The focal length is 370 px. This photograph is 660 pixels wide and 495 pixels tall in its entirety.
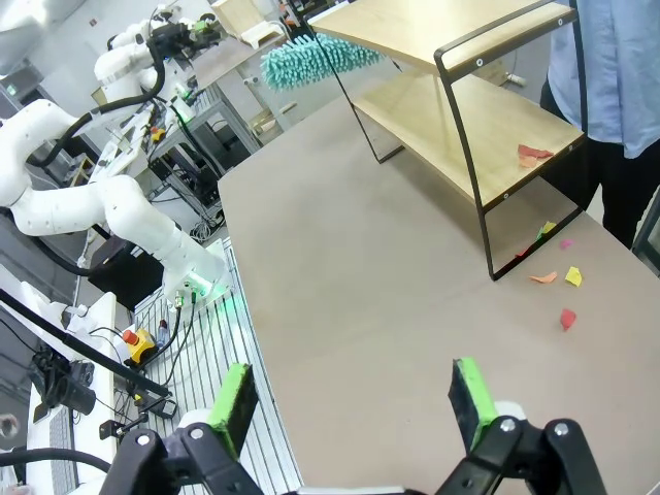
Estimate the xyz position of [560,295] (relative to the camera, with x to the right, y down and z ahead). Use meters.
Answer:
(0.330, 0.055, 0.459)

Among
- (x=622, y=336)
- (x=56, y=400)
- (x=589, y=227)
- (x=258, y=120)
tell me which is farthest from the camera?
(x=258, y=120)

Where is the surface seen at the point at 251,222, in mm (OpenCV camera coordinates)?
(-192, -84, 899)

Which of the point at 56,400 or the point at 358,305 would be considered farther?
the point at 56,400

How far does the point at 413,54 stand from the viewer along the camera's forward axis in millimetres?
327

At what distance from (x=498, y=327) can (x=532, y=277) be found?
0.094 meters

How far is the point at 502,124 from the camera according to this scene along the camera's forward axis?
0.479m

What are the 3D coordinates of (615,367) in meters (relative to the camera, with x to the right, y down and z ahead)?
(0.369, 0.143, 0.364)

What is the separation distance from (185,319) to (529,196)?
925 millimetres

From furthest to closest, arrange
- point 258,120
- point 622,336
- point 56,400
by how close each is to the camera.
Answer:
point 258,120
point 56,400
point 622,336

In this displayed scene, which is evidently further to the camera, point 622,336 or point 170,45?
point 170,45

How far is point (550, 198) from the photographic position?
555mm

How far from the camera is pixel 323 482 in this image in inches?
18.10

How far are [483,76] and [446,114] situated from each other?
6.545 ft

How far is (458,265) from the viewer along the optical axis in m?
0.570

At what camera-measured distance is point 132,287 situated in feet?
7.428

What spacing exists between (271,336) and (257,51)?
6.129 feet

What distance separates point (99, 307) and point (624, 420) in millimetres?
1376

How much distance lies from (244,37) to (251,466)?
2.231 m

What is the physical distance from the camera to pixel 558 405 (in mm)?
379

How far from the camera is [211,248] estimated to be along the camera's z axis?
3.754 ft

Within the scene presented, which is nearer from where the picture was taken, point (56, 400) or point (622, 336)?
point (622, 336)

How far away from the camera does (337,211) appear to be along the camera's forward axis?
0.774 m
